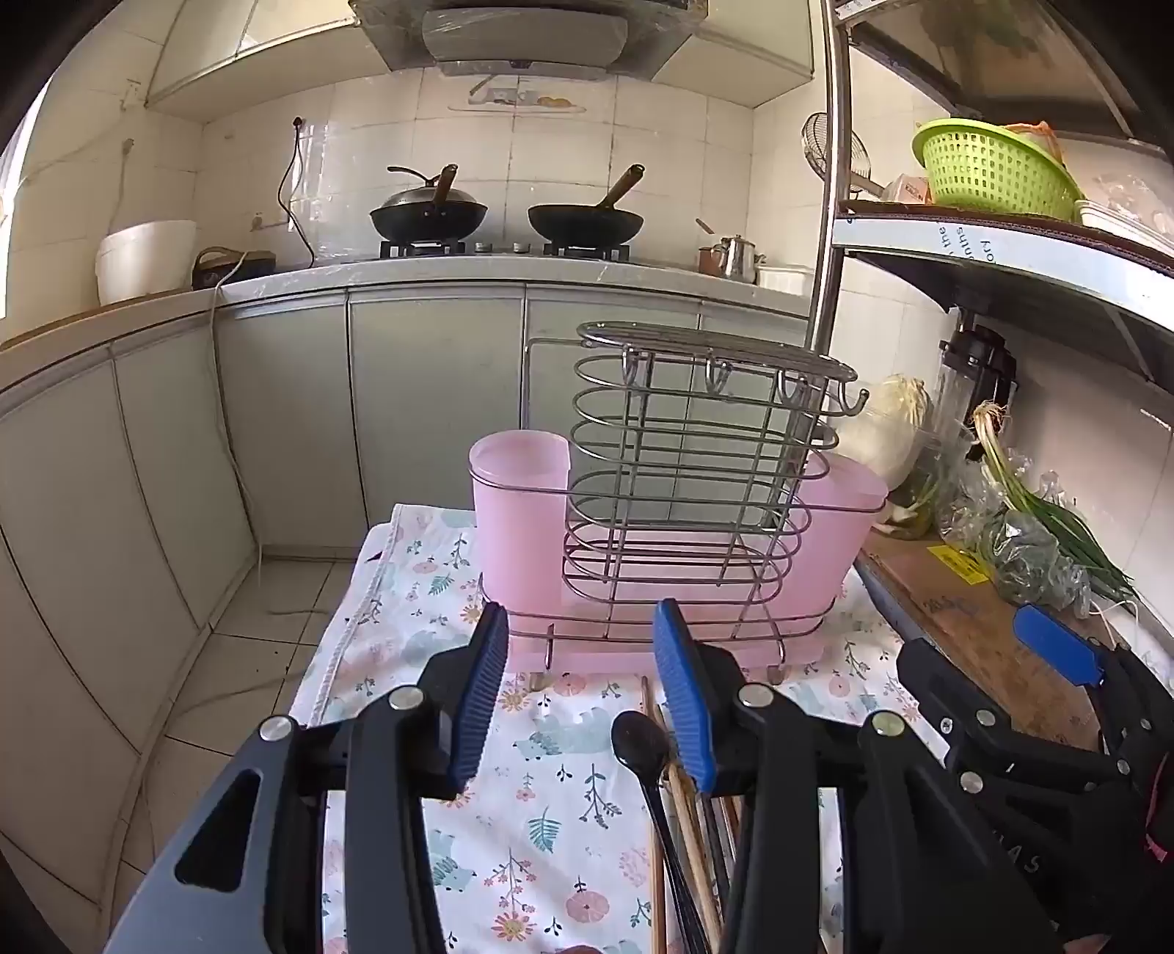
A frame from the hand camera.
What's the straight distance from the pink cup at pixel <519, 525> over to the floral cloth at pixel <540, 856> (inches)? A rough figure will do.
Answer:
8 inches.
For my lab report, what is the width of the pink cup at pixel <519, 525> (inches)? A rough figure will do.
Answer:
2 inches.
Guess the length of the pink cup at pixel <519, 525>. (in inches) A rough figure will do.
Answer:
5 inches.
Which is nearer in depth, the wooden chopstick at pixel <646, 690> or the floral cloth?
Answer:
The floral cloth.
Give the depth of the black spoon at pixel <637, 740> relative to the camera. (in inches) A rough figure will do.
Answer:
10 inches.
